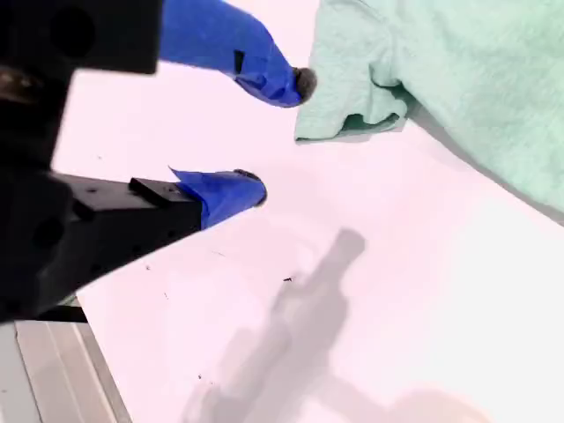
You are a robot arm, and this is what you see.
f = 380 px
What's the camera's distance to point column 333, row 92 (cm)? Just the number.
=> 19.8
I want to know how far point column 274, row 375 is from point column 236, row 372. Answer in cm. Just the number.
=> 2.5
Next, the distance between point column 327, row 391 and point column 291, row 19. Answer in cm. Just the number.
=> 23.0
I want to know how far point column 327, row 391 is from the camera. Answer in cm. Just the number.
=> 17.1
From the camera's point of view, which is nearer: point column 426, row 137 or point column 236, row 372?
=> point column 426, row 137
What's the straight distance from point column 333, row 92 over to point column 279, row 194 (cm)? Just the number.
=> 6.7
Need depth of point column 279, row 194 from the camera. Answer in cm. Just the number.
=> 21.4
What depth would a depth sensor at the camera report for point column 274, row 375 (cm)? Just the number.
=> 18.8
